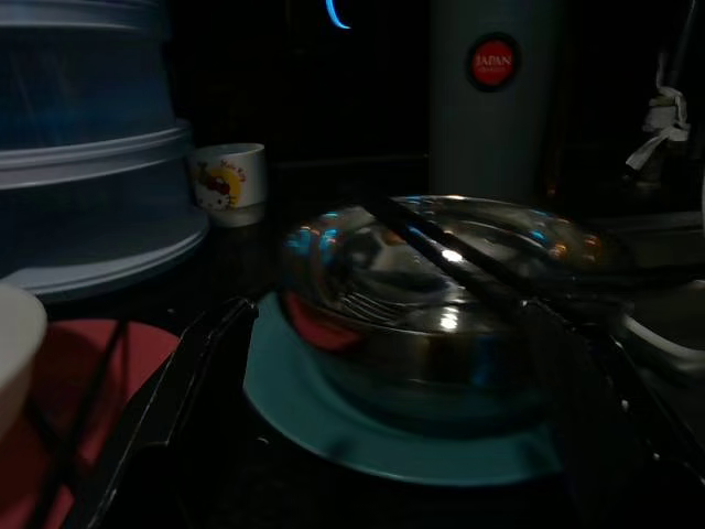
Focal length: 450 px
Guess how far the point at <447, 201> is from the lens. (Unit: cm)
About 29.5 centimetres
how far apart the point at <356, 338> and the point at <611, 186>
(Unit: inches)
About 21.4 inches
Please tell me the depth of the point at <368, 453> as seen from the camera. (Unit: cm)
About 18.2 centimetres
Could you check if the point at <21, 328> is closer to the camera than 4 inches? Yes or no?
No
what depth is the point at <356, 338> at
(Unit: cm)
About 17.3 centimetres
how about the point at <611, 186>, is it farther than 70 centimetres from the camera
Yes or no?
No
